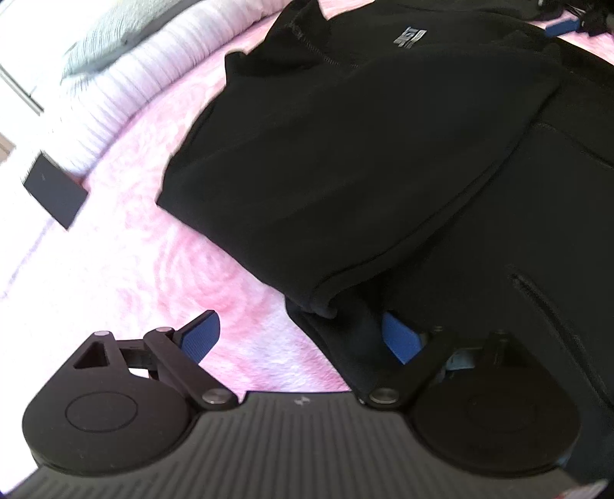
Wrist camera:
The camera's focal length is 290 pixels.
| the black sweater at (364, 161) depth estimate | 18.2 cm |
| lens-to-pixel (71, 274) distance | 31.5 cm |
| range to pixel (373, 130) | 18.9 cm |
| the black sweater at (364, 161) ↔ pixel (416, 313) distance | 10.4 cm |
